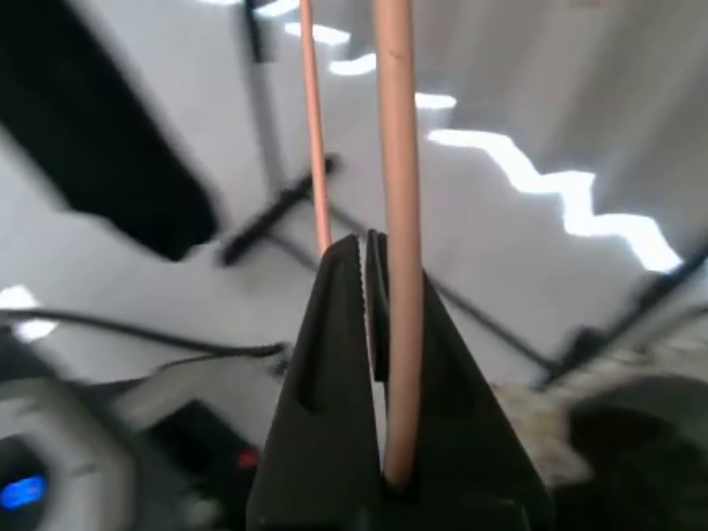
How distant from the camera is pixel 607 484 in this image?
984mm

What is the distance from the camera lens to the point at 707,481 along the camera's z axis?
0.905 metres

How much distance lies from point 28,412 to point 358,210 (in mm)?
1015

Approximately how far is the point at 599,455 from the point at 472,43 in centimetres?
90.6

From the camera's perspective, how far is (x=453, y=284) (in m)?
1.214

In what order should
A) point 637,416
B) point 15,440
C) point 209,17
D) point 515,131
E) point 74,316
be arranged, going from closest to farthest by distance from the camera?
point 15,440 < point 637,416 < point 74,316 < point 515,131 < point 209,17

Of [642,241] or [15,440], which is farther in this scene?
[642,241]

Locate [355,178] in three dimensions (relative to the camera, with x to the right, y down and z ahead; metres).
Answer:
(0.004, -0.224, 1.347)

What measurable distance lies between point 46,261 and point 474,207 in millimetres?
1039

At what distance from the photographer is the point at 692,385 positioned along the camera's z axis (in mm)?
801

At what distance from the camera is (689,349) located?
66.8 centimetres

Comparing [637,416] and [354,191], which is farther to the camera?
[354,191]

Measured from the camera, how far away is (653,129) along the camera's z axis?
1067 millimetres

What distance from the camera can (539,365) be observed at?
3.671ft

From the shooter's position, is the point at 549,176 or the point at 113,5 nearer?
the point at 549,176

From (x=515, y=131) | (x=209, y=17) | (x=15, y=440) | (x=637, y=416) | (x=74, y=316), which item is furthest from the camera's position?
(x=209, y=17)

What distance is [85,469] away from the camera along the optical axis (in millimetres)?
327

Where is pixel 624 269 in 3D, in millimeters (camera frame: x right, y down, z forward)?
(609, 8, 1219)

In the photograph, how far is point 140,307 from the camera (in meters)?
1.161

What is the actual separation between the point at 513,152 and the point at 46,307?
46.51 inches

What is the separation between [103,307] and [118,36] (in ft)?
3.015

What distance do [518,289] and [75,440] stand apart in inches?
40.65

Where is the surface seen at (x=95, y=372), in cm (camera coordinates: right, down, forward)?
(-55.2, 22.7, 108.8)
